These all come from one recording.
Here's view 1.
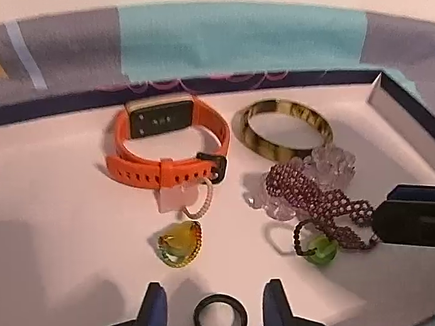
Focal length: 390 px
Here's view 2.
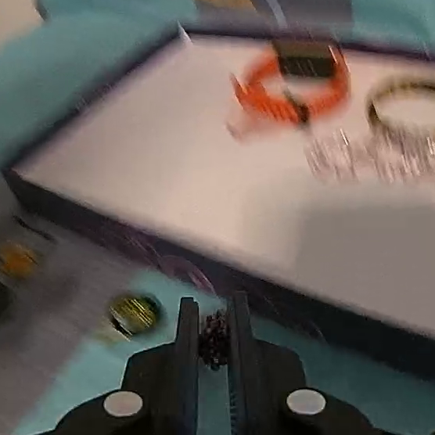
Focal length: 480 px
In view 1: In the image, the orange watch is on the left.
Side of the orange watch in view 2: right.
